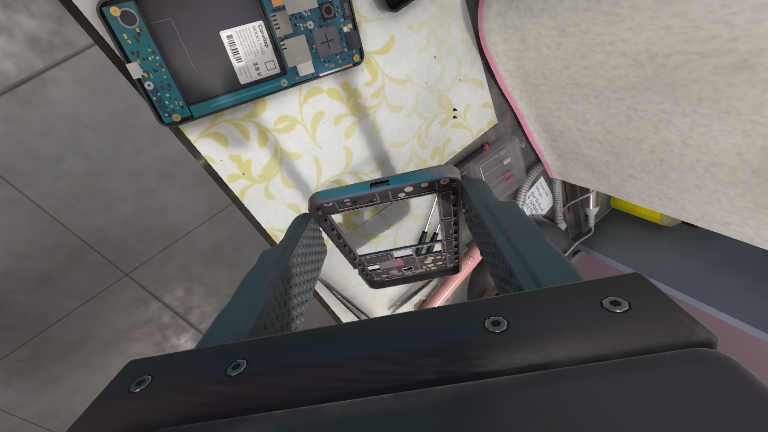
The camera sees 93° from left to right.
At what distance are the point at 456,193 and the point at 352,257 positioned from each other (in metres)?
0.09

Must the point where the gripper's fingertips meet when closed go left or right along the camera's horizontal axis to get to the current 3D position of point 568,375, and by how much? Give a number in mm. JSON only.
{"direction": "right", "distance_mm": 23}

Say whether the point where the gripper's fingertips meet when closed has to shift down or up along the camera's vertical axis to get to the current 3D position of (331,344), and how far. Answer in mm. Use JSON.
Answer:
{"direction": "down", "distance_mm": 24}

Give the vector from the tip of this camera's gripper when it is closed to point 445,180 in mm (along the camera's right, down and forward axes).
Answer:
(26, -18, -11)

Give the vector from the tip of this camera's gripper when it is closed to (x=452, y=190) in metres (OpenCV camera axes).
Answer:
(0.031, -0.014, -0.003)

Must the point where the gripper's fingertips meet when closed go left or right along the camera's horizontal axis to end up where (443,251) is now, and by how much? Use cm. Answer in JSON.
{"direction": "right", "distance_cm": 3.8}

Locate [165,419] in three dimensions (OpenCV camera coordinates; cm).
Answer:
(-3.8, 3.5, 6.3)

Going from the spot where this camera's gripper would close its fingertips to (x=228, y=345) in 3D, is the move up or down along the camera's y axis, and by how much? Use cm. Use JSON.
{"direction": "down", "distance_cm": 2.7}

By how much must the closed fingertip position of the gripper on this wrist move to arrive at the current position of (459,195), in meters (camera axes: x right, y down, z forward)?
(0.033, -0.011, -0.009)

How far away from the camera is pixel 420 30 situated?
27.8cm

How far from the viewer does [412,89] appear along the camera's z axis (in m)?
0.29

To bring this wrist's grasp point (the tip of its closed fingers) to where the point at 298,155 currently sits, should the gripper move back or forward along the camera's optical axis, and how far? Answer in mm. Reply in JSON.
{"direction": "forward", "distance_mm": 83}

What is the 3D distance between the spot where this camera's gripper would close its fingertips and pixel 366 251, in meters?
0.15

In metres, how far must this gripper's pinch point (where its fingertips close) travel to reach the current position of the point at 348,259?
0.06

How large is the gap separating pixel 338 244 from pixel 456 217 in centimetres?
6.9

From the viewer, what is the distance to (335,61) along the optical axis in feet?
0.83

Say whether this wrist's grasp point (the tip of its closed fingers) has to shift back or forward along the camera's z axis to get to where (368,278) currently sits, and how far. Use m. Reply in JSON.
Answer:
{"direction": "forward", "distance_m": 0.097}

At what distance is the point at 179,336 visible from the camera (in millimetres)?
1018

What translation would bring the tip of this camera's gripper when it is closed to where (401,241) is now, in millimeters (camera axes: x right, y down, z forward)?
(13, 23, 161)

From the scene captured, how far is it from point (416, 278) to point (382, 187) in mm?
144
